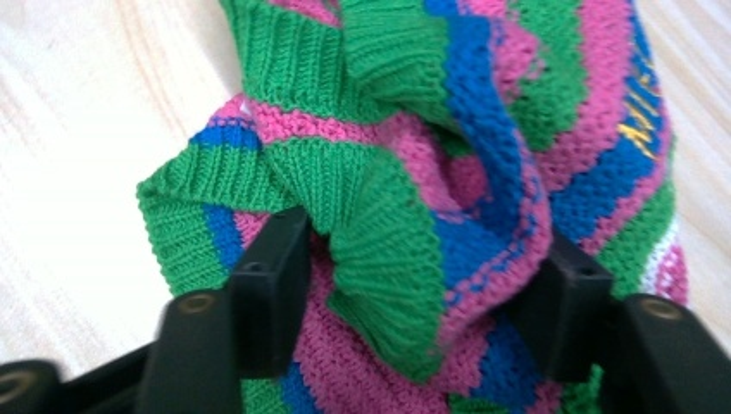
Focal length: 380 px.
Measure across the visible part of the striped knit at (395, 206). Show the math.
Real size ≈ 13.5 cm
Edges: (140, 206), (673, 206)
Apparent size = 673 - 140 = 533 px
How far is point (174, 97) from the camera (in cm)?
11.6
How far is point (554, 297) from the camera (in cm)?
6.8
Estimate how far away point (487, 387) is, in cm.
8.0
